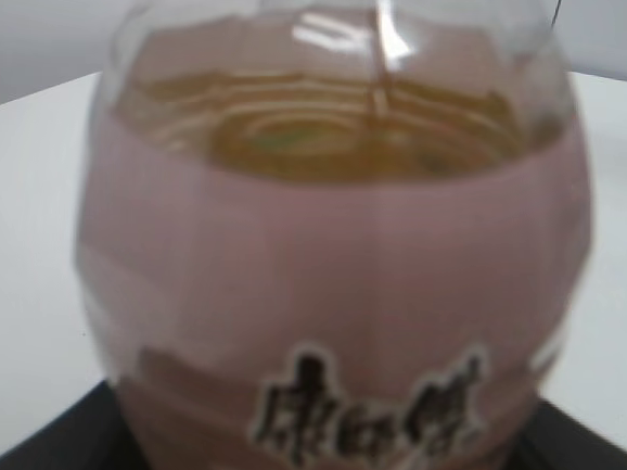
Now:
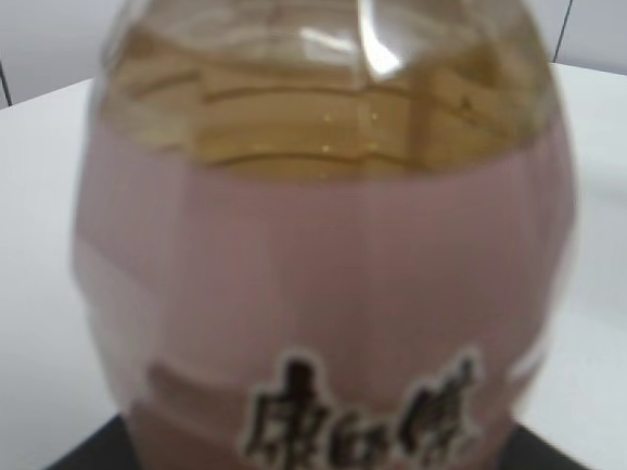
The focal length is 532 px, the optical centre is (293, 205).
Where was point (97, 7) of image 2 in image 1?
[85, 3]
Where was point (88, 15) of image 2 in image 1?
[76, 12]
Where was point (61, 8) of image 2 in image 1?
[49, 4]
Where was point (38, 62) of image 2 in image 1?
[26, 59]
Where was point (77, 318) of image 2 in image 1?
[70, 319]
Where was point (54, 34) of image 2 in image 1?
[42, 31]
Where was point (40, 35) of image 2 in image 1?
[28, 32]
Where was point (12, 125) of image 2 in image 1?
[1, 124]
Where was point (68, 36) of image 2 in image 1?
[57, 33]
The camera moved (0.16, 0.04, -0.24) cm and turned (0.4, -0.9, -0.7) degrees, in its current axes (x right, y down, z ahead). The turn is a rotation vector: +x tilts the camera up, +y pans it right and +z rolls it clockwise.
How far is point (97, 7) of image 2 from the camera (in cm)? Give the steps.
In image 1: (85, 3)
Lens distortion: small
Corrected for the turn = (85, 3) rotated by (-0.4, 0.9, 0.7) degrees = (98, 6)
Disparity in x = 98 - 97 = 1 px, too small to triangulate
Depth by eye ≈ 58.5 cm
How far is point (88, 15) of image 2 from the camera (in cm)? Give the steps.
In image 1: (76, 12)
Lens distortion: small
Corrected for the turn = (76, 12) rotated by (-0.4, 0.9, 0.7) degrees = (89, 15)
Disparity in x = 89 - 88 = 1 px, too small to triangulate
Depth by eye ≈ 58.1 cm
